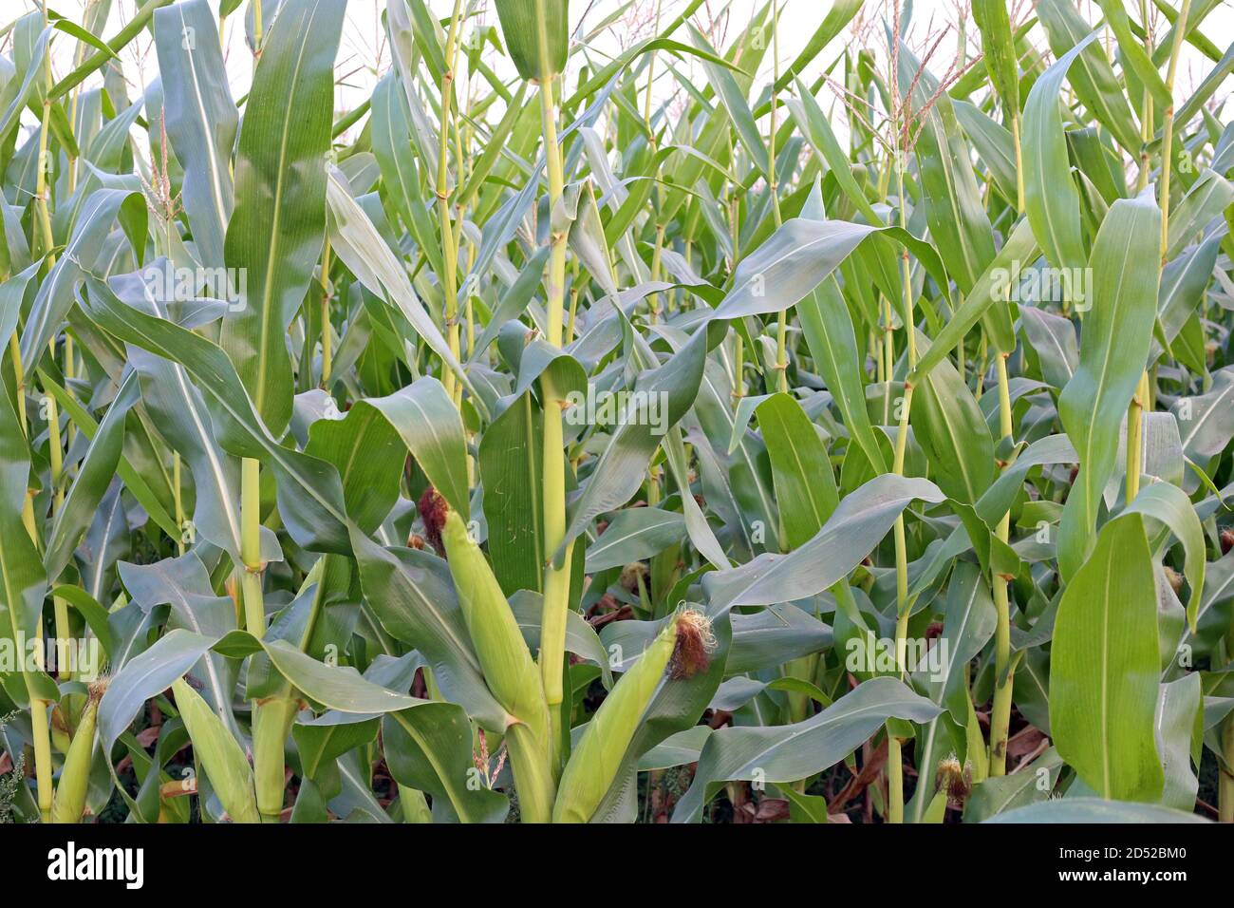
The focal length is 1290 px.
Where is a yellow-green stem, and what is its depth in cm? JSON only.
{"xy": [554, 424], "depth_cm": 116.9}
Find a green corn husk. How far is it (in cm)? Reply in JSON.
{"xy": [504, 669], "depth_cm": 113.2}
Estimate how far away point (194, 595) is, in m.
1.314
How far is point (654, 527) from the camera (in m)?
1.424
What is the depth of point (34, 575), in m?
1.303
